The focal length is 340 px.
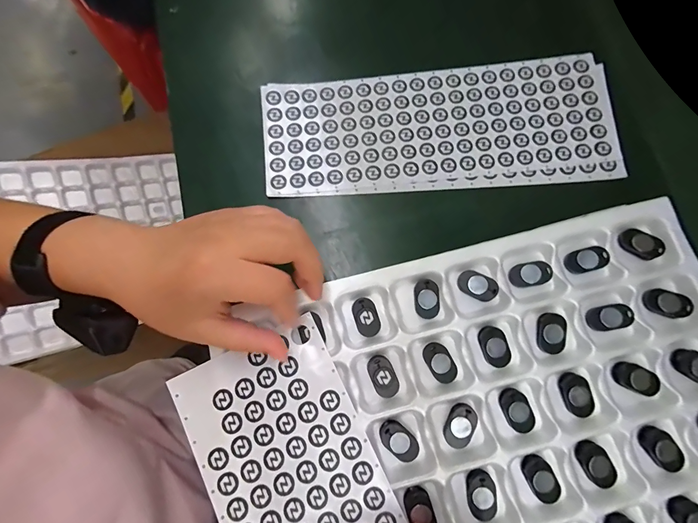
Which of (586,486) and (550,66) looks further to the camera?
(550,66)

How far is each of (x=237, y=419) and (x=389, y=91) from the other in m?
0.299

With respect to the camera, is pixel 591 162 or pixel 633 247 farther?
pixel 591 162

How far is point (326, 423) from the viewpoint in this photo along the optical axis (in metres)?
0.233

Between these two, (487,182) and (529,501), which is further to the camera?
(487,182)

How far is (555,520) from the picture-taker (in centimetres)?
21.9

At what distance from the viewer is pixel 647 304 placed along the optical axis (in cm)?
24.9

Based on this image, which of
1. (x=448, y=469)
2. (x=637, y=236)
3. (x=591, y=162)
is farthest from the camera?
(x=591, y=162)

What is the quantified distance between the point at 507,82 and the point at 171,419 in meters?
0.447

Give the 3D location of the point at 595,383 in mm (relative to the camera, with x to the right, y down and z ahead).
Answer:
(171, 85, 236)

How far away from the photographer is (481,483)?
0.225 metres

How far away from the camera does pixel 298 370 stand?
0.788 ft

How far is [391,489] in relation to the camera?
0.733 ft

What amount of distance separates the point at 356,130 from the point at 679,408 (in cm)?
31.3

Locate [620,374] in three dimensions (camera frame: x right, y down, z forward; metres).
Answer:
(0.189, 0.078, 0.237)

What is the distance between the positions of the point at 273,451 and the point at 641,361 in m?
0.264

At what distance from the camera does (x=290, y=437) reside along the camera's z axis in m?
0.231

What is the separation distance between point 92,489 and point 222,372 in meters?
0.089

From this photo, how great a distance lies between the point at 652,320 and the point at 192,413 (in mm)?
332

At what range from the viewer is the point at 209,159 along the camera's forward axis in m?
0.317

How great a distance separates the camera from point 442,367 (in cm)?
24.4

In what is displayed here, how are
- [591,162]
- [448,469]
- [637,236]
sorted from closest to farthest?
[448,469] < [637,236] < [591,162]

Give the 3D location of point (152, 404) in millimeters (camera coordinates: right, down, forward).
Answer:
(-194, 141, 336)
